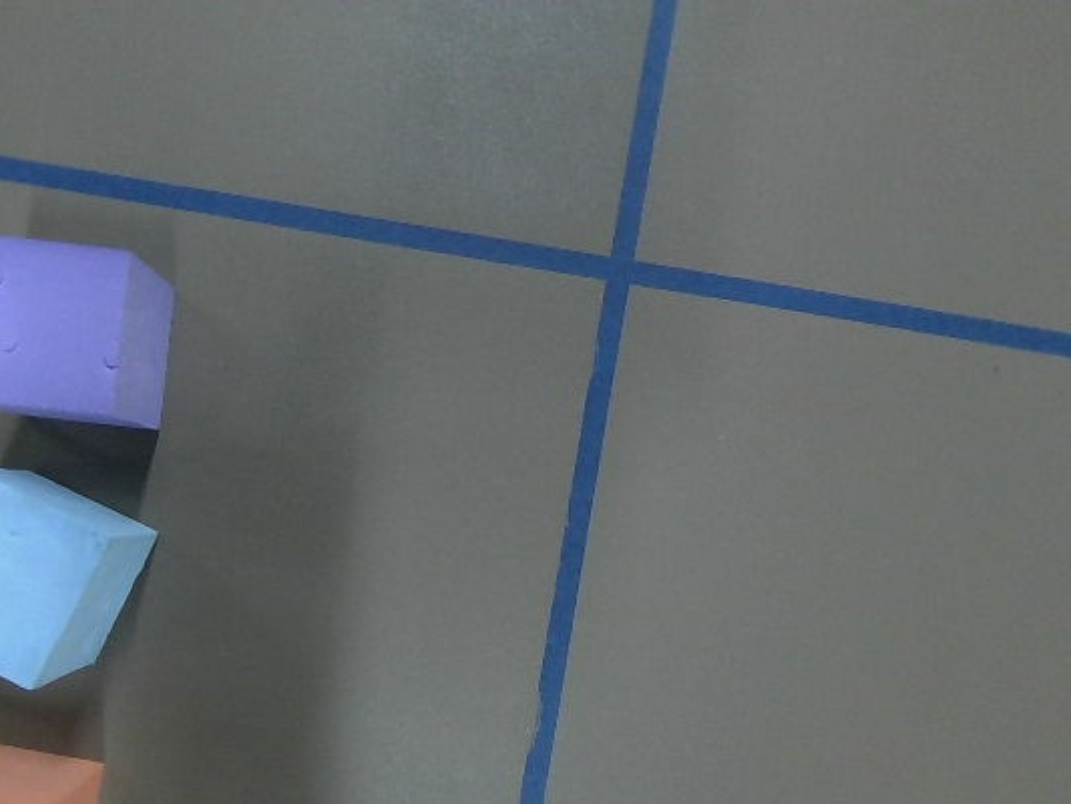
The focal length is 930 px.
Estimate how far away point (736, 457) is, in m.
0.391
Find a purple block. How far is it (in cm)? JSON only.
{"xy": [59, 330], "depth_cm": 33.2}
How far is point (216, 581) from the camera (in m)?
0.389
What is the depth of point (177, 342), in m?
0.392
